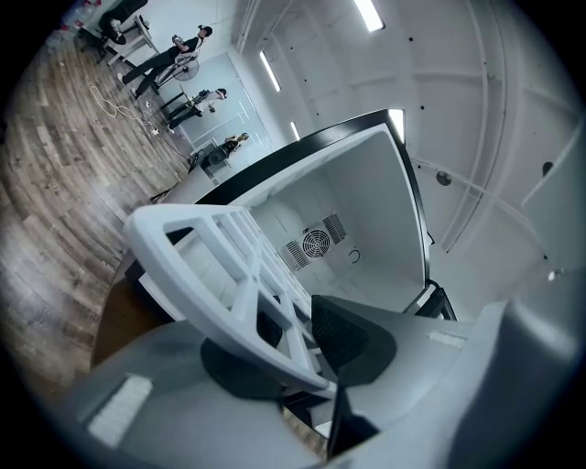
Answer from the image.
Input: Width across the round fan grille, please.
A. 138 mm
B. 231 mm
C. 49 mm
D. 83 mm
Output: D
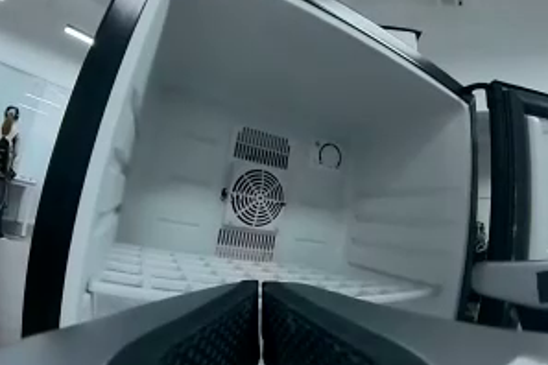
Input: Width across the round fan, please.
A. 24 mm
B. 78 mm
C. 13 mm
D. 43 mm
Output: B
